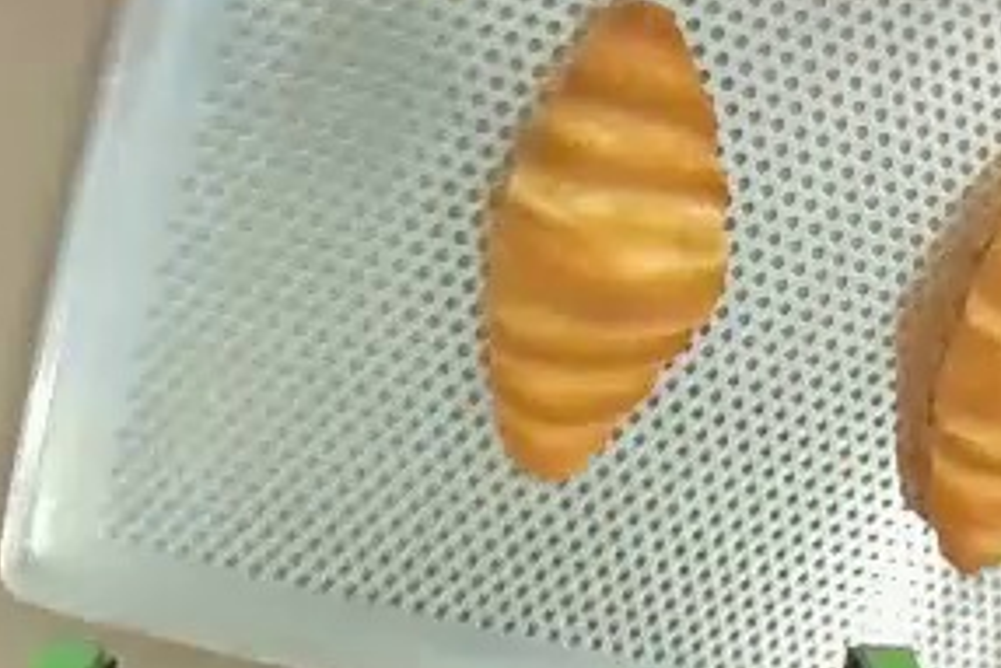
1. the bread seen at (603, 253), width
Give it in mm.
68 mm
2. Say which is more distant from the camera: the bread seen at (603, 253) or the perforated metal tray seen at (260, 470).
The perforated metal tray
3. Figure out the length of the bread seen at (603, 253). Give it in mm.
130 mm
